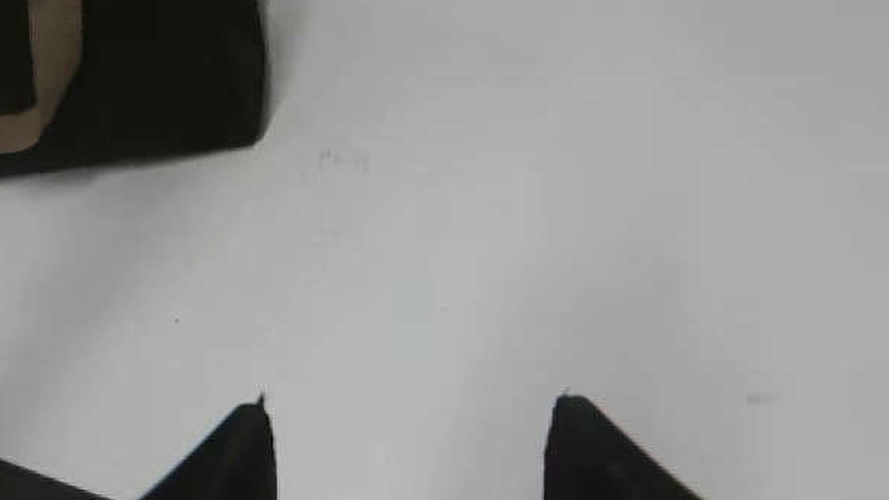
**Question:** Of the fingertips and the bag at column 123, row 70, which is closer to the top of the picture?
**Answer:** the bag at column 123, row 70

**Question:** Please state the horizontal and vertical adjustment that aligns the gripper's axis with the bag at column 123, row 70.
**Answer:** 16.1 centimeters left / 2.5 centimeters up

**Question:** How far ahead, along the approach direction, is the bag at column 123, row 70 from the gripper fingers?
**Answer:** 34.6 centimeters

